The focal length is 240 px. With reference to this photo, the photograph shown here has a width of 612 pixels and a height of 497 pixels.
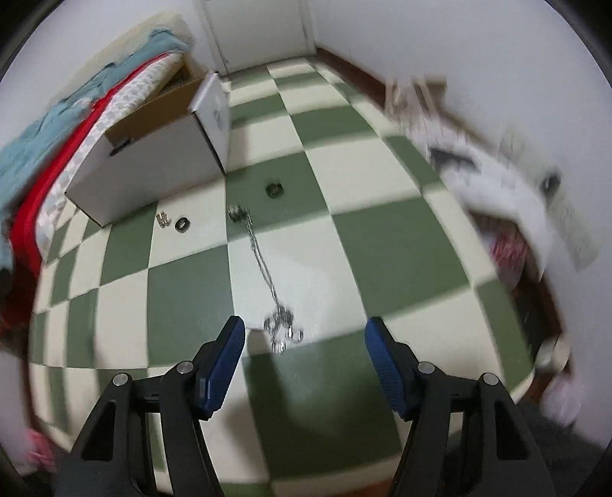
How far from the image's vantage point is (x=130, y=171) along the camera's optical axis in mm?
161

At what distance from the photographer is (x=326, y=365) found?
0.392ft

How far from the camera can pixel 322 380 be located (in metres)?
0.116

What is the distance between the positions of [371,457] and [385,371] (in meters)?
0.068

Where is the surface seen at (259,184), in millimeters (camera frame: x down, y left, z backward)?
(-63, 37, -186)

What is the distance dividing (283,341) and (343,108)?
25.0 centimetres

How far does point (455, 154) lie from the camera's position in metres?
0.504

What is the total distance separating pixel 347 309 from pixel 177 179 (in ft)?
0.605

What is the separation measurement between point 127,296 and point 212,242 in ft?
0.299

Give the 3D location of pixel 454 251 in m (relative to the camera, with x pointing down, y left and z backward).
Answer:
(-0.006, -0.103, -0.138)

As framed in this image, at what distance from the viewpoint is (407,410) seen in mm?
55

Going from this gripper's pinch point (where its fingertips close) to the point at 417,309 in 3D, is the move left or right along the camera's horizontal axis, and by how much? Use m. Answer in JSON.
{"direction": "right", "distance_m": 0.066}

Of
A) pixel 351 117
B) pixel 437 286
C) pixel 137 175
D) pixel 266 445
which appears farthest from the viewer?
pixel 351 117

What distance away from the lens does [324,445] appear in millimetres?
98

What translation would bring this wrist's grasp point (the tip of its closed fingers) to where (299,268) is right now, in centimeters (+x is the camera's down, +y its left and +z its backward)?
(-3.1, 0.4, -1.9)

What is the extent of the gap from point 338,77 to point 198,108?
25.6cm

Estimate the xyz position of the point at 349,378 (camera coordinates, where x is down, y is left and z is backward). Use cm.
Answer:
(6.4, -2.4, -11.5)

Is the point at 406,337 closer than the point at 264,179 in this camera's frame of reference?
Yes

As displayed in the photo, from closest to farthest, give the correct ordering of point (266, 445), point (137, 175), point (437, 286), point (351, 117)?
point (266, 445), point (437, 286), point (137, 175), point (351, 117)

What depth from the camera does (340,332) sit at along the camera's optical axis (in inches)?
4.99

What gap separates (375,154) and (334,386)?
0.184 meters

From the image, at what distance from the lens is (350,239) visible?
152 millimetres

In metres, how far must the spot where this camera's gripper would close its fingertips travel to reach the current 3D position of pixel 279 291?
0.027

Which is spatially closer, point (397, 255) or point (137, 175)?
point (397, 255)

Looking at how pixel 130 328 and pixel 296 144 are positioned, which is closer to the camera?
pixel 130 328

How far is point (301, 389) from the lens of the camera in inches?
4.52

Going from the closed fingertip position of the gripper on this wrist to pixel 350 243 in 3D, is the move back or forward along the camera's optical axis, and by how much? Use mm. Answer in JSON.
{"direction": "forward", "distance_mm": 22}
